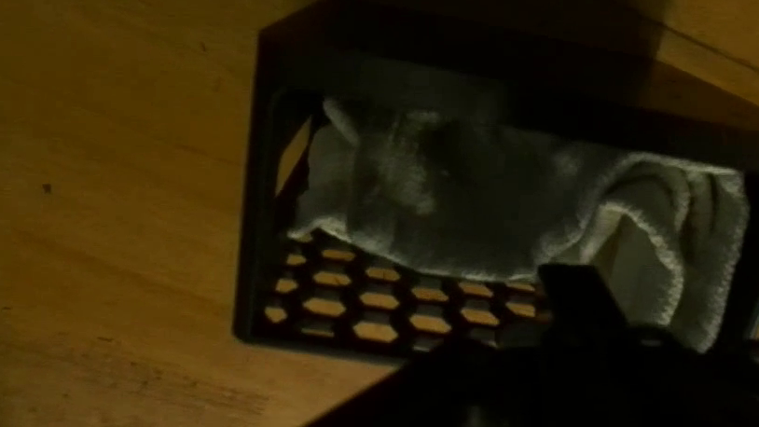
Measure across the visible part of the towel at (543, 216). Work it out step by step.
Real size: about 12.6 cm
Endpoints: (308, 156), (734, 265)
Size in pixels = sqrt((734 - 308)^2 + (265 - 156)^2) = 440 px
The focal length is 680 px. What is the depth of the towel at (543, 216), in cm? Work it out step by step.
Depth = focal length * real size / size in pixels = 680 * 12.6 / 440 = 19.5 cm
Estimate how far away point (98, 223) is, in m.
0.307
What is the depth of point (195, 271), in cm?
31.7
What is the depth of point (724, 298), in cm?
18.3
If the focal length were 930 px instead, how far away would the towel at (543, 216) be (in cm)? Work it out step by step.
Depth = focal length * real size / size in pixels = 930 * 12.6 / 440 = 26.6 cm
